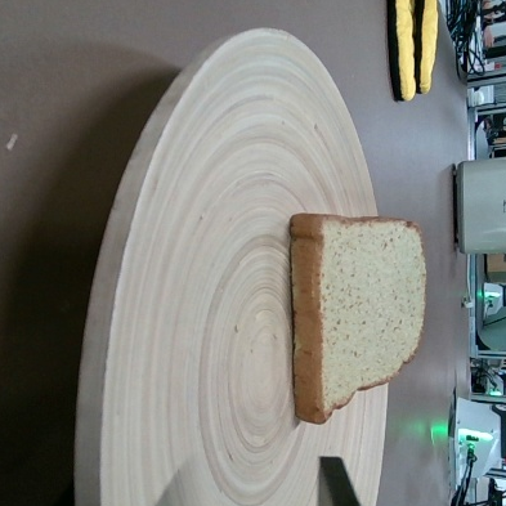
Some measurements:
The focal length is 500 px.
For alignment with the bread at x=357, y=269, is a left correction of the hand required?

No.

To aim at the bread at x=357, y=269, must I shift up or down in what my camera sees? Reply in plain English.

To point straight at the bread at x=357, y=269, the robot's hand shifts in its camera picture up.

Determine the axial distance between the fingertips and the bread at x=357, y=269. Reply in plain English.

Counting only the direction the gripper points, the bread at x=357, y=269 is ahead of the jaw tips by 5.3 in.

